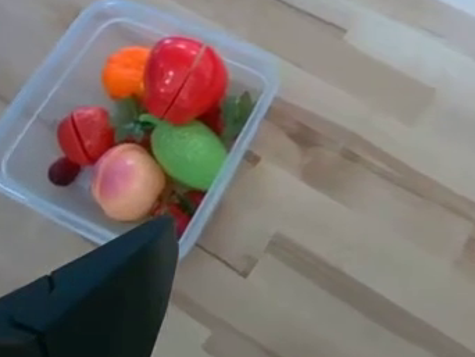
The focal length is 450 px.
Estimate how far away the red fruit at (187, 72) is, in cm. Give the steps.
Physical size ≈ 5.9 cm
Edges: (171, 121), (198, 40)
Size in the image = sqrt((198 - 171)^2 + (121 - 40)^2) = 85 px
Distance from the camera = focal length * physical size / size in the image = 450 * 5.9 / 85 = 31.2 cm
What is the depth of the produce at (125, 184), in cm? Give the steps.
Physical size ≈ 4.9 cm
Edges: (98, 204), (155, 162)
Size in the image = sqrt((155 - 98)^2 + (204 - 162)^2) = 71 px
Distance from the camera = focal length * physical size / size in the image = 450 * 4.9 / 71 = 31.1 cm
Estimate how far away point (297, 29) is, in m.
0.42
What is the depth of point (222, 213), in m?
0.36
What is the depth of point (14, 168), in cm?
35.4
